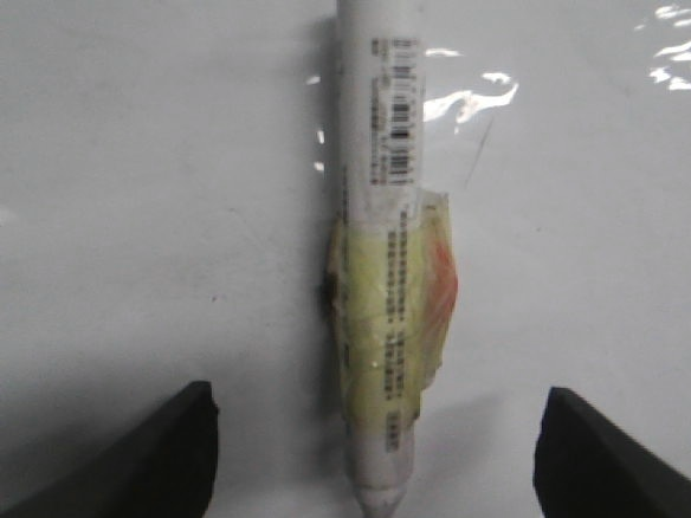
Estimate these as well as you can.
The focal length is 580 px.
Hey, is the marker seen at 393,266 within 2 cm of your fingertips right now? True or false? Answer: false
